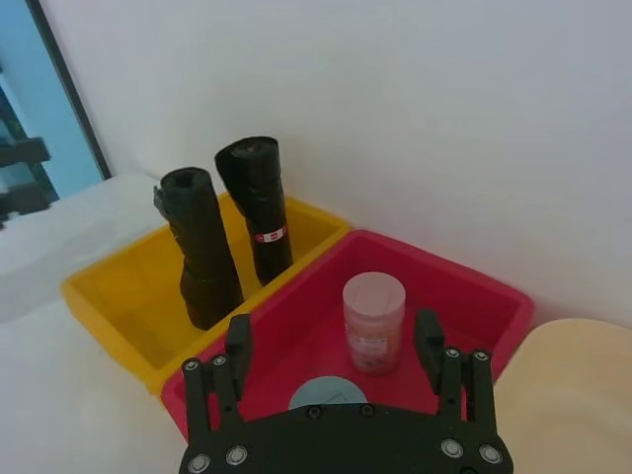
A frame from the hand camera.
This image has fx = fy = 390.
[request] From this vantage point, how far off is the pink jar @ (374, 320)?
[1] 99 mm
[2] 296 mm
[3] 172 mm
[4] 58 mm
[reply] [2] 296 mm
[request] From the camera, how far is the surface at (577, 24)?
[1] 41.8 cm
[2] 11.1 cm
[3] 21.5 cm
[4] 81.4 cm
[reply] [3] 21.5 cm
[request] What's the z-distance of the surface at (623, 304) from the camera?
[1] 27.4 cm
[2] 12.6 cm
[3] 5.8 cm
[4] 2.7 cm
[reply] [1] 27.4 cm
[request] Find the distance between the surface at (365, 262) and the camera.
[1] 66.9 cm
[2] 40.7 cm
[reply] [2] 40.7 cm
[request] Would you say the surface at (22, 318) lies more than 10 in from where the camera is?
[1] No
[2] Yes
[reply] [2] Yes
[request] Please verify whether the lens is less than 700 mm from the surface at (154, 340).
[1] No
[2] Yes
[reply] [2] Yes
